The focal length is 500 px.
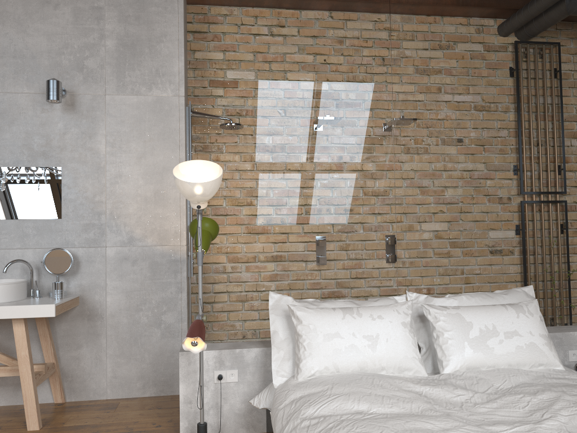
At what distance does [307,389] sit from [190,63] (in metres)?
2.09

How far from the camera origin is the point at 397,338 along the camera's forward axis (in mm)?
2674

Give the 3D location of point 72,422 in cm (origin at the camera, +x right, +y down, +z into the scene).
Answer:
(-137, 131, 318)

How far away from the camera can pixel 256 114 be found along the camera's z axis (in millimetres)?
3230

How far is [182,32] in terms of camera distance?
3.19 m

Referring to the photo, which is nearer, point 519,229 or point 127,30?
point 519,229

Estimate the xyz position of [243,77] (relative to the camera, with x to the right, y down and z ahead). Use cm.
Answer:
(-29, -90, 323)

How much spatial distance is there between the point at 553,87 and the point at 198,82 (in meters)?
2.48

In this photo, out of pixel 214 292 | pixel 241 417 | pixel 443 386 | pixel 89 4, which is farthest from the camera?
pixel 89 4

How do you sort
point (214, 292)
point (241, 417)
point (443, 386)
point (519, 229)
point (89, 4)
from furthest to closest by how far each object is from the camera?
point (89, 4) > point (519, 229) > point (214, 292) > point (241, 417) > point (443, 386)

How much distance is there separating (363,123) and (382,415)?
1.92 meters

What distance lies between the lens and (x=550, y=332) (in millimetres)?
3259

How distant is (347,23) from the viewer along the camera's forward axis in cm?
335

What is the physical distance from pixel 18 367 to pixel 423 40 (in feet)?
11.4

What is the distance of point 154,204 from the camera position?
373cm

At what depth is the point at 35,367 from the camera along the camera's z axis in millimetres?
3305

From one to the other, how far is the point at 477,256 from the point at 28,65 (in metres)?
3.48

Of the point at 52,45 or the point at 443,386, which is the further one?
the point at 52,45

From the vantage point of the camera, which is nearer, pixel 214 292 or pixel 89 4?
pixel 214 292

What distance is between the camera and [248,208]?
10.5ft

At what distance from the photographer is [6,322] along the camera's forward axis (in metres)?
3.55

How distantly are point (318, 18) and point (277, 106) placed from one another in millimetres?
658

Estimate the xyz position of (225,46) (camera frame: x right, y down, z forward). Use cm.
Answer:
(-40, -110, 322)
